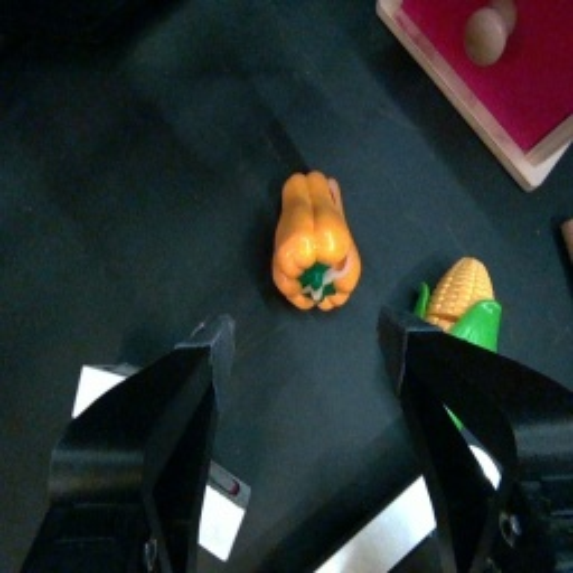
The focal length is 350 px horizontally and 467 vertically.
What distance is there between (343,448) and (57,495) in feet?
0.563

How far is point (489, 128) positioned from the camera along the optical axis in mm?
244

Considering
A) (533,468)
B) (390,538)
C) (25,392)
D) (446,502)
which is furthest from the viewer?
(25,392)

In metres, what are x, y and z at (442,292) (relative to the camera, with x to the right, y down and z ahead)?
(0.092, 0.003, 0.209)

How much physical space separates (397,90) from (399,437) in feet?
0.592

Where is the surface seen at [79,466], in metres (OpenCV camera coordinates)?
(-0.042, 0.028, 0.070)

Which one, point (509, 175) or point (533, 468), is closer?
point (533, 468)

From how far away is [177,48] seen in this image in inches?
10.04

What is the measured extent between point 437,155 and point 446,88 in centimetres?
3.8

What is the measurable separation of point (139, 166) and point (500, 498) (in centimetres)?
24.1

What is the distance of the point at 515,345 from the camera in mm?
227

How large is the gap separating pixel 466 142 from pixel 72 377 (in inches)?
11.41

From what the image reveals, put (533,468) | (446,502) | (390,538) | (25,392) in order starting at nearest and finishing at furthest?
(533,468), (446,502), (390,538), (25,392)

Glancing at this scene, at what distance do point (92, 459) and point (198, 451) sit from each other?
0.044 m

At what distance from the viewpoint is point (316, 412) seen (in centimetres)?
21.8

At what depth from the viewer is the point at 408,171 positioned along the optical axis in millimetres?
244

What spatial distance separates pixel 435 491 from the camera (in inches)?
4.15

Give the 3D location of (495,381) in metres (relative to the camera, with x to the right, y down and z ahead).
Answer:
(0.050, 0.018, 0.084)

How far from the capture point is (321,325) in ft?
0.744

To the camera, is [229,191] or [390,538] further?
[229,191]

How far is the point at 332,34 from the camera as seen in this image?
0.851 feet

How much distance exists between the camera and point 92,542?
0.067m

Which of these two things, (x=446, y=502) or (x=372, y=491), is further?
(x=372, y=491)
